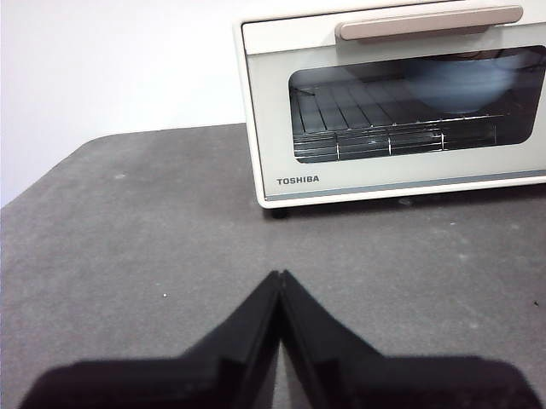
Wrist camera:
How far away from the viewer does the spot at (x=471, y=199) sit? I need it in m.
0.422 meters
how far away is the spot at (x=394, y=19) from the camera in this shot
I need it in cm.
29.7 centimeters
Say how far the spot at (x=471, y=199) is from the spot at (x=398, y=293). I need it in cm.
17.7 centimeters
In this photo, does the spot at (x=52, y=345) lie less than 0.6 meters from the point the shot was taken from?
Yes
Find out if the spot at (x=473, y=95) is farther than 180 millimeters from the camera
Yes
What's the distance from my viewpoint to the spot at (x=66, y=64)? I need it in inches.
27.4 inches
